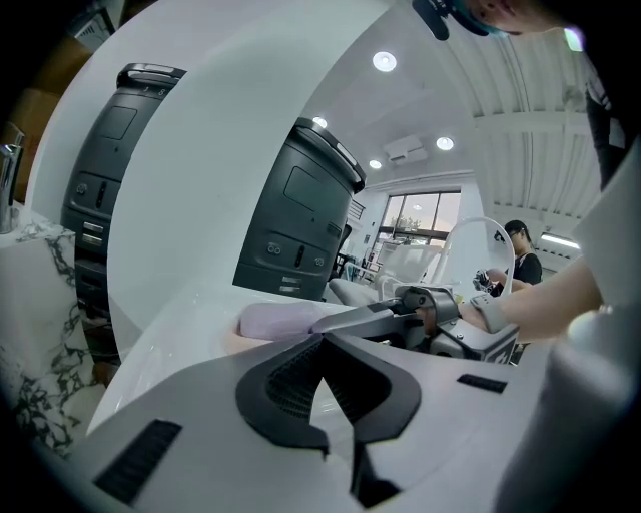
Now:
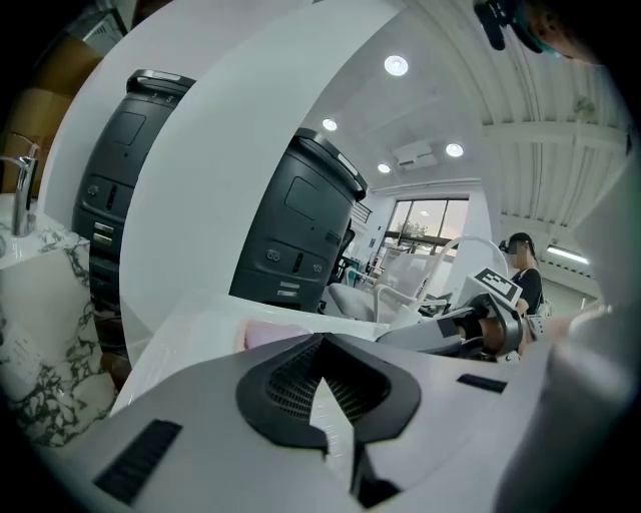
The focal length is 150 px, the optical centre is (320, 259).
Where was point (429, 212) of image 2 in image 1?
[421, 207]
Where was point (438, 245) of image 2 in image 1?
[432, 239]
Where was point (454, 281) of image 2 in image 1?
[450, 273]
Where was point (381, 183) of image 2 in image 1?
[373, 179]
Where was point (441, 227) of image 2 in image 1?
[434, 221]
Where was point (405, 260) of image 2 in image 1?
[401, 254]
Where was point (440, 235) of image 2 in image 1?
[433, 229]
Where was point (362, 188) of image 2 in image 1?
[360, 179]
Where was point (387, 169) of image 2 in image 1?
[378, 165]
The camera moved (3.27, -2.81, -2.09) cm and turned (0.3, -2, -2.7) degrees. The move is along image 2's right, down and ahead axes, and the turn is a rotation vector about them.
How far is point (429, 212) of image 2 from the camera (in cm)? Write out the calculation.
Same point in image 1: (421, 207)
Lens distortion: too large to triangulate
Estimated depth ~ 522.1 cm
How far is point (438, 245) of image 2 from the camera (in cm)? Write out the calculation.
Same point in image 1: (432, 239)
Lens distortion: too large to triangulate
Estimated depth ~ 456.5 cm
